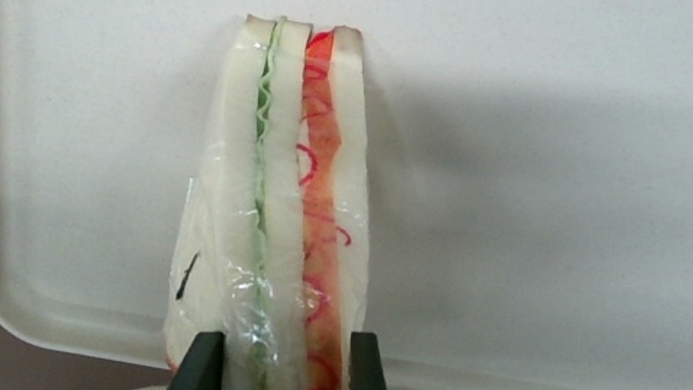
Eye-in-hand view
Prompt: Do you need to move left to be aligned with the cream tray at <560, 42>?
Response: No

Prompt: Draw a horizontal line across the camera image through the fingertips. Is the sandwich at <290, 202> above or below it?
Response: Above

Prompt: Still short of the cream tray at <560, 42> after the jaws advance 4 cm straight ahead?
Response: Yes

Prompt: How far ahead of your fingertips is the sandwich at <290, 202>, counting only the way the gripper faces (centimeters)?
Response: 1.0 cm

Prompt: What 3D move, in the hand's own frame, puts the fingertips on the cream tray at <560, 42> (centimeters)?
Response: Right by 9.9 cm, up by 9.5 cm and forward by 6.5 cm

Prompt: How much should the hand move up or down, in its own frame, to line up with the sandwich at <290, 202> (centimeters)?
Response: Up by 4.5 cm

